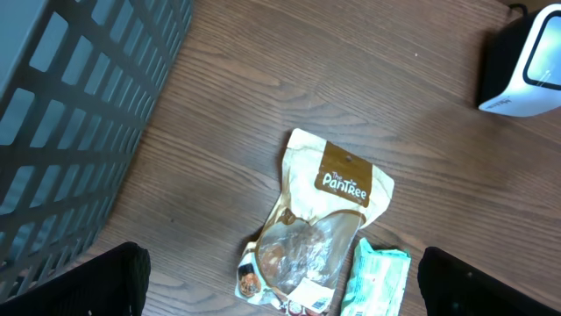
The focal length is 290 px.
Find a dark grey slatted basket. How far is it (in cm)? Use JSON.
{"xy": [71, 114], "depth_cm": 17.2}
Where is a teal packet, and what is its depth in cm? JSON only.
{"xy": [378, 276], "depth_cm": 35.5}
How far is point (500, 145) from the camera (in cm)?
41.8
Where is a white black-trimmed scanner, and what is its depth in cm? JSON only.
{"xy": [526, 65], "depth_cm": 34.9}
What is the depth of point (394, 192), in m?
0.393
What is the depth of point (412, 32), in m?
0.406
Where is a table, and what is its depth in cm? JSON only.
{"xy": [262, 79], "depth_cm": 37.4}
